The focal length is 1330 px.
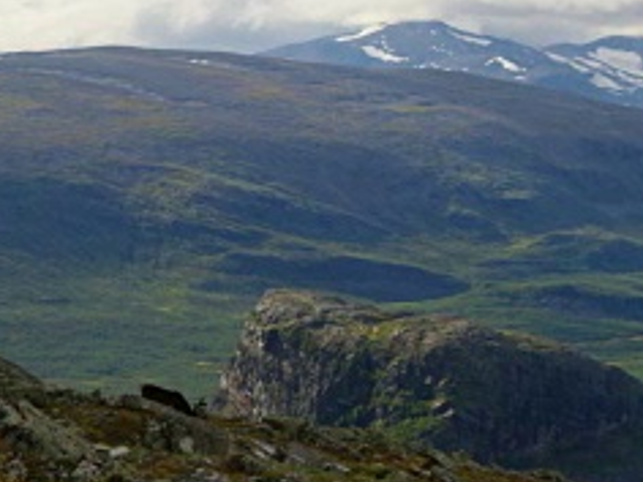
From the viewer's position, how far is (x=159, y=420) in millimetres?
56511

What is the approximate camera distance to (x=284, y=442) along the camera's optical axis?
65.6 metres

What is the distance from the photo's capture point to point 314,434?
240 feet

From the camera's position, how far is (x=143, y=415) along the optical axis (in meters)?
58.0

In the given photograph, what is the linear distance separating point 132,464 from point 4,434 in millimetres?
4610

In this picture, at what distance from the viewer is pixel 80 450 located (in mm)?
44566

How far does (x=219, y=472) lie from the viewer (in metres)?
47.1

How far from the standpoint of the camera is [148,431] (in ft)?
177

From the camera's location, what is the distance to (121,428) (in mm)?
54526

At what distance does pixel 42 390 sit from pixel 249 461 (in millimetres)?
14681

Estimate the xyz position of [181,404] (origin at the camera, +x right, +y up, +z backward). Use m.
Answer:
(-7.01, -8.18, -65.98)

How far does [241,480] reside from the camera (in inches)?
1793

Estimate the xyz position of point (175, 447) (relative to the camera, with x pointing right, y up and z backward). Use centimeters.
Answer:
(-591, -840, -5344)

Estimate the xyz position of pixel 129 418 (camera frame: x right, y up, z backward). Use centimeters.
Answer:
(-823, -760, -5648)
